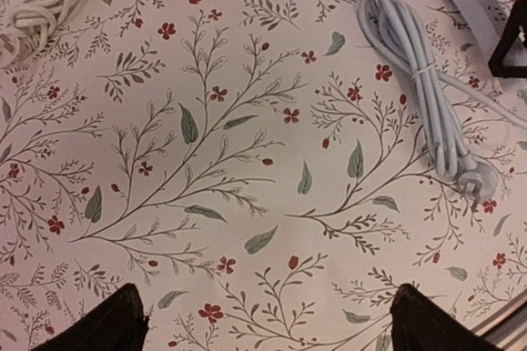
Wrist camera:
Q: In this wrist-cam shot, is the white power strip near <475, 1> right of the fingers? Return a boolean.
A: true
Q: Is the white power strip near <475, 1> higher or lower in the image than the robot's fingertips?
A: The white power strip near <475, 1> is higher in the image.
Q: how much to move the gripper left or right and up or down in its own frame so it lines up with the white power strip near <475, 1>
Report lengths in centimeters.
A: Shift 19.6 cm right and 11.7 cm up.
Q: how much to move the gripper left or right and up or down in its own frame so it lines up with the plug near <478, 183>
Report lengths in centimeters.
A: The gripper should go 18.2 cm right and 3.6 cm down.
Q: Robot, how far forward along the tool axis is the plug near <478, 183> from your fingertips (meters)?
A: Roughly 0.130 m.
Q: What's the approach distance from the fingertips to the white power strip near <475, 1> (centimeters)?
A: Approx. 20.0 cm.
